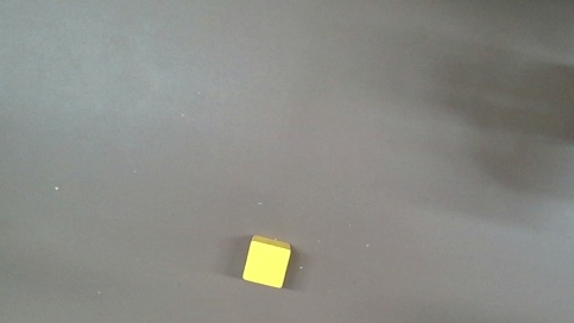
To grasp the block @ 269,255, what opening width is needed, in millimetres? 49 mm
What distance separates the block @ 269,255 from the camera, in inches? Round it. 22 in
